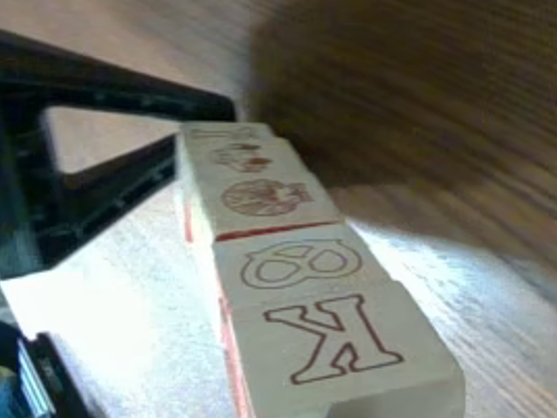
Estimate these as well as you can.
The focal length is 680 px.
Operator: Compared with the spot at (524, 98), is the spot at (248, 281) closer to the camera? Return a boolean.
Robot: True
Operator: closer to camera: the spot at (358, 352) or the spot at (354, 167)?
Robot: Comparing the spot at (358, 352) with the spot at (354, 167), the nearer to the camera is the spot at (358, 352).
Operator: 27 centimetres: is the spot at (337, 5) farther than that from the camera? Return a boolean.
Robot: False
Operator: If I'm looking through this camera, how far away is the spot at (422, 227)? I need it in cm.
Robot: Seen from the camera, the spot at (422, 227) lies at a depth of 17.5 centimetres.
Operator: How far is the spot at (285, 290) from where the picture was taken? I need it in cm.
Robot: The spot at (285, 290) has a depth from the camera of 11.4 centimetres.
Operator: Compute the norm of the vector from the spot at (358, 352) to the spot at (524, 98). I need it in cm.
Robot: A straight line from the spot at (358, 352) to the spot at (524, 98) would be 7.6 centimetres long.
